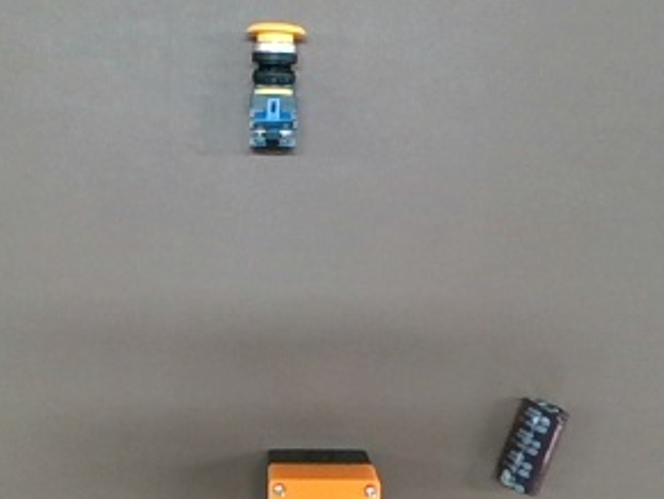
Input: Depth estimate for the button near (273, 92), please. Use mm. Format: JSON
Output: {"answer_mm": 565}
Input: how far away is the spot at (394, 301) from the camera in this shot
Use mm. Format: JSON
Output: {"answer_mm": 625}
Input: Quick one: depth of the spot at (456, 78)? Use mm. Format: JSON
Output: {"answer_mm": 612}
